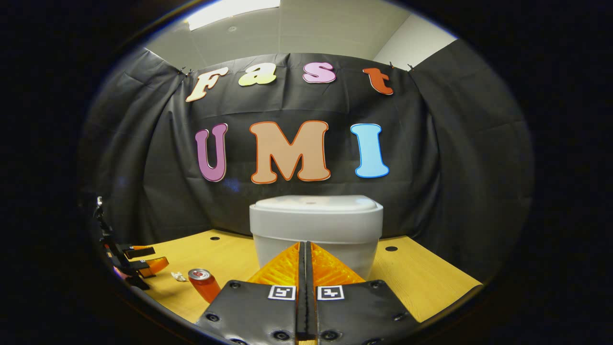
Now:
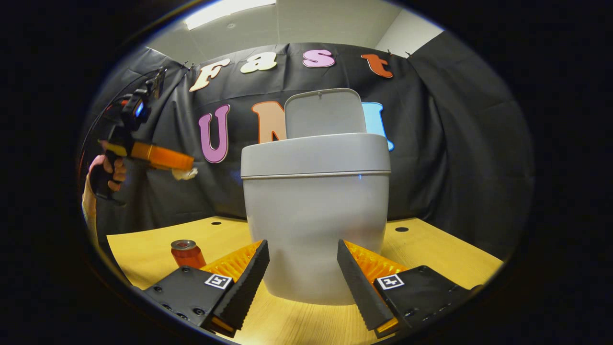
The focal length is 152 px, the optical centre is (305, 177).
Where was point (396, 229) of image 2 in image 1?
[386, 248]
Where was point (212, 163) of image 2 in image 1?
[210, 181]
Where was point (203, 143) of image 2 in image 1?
[201, 160]
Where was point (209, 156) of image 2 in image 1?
[207, 175]
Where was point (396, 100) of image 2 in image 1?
[394, 120]
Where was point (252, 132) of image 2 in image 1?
[250, 153]
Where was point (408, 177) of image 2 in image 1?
[400, 199]
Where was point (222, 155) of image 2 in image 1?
[220, 175]
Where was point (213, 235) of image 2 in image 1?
[214, 250]
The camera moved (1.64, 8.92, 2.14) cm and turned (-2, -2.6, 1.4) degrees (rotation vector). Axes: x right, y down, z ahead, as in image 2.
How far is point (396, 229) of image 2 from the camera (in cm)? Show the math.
In image 1: (386, 248)
Lens distortion: too large to triangulate
Depth ≈ 52.8 cm
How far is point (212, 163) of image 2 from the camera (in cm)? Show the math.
In image 1: (210, 181)
Lens distortion: too large to triangulate
Depth ≈ 68.1 cm
